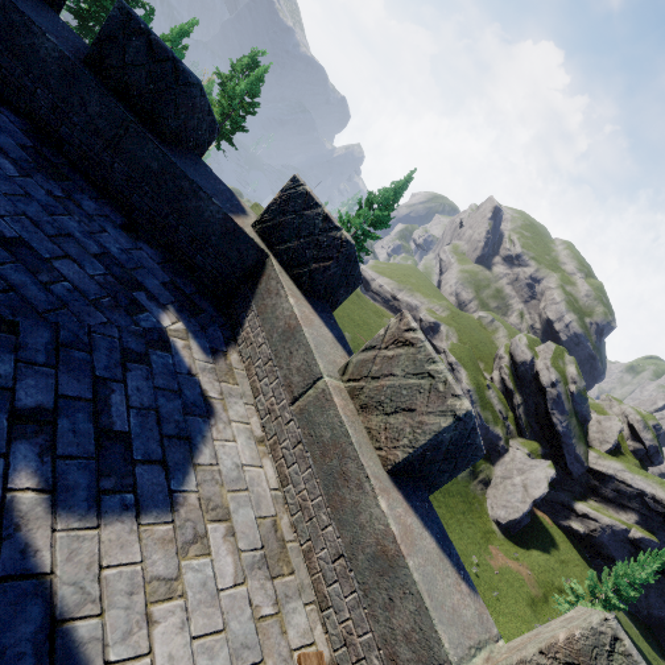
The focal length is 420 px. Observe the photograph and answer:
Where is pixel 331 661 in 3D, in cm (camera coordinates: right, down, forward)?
(1, 274, 345)

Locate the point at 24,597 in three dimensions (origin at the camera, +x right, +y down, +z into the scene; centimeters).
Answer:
(-170, 148, 246)

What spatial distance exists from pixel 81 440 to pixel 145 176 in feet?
12.6

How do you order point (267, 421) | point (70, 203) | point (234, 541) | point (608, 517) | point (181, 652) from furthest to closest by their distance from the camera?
point (608, 517) > point (70, 203) > point (267, 421) > point (234, 541) > point (181, 652)

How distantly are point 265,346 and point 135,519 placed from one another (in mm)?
2513

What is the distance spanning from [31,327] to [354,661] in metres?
3.81

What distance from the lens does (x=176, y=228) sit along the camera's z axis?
6.01 m

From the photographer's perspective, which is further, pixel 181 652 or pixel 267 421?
pixel 267 421

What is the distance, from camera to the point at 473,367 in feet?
178

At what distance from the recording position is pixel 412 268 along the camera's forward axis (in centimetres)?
7703

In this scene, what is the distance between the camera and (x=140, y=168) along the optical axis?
583 cm

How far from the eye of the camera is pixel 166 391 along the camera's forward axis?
4296 millimetres

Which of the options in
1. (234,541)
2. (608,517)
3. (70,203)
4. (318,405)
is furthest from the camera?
(608,517)

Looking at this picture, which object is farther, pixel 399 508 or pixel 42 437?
pixel 399 508

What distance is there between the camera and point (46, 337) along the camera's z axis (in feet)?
12.4

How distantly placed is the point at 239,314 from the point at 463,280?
77.7 meters

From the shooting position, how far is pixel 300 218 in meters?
5.71

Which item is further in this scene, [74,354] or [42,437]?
[74,354]

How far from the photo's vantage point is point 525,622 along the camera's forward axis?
112 feet

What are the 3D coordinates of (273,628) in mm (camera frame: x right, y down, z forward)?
(-451, 2343, 3317)

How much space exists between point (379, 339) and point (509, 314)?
262 feet

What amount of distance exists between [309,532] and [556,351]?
57.2 metres

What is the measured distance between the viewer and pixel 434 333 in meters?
61.5
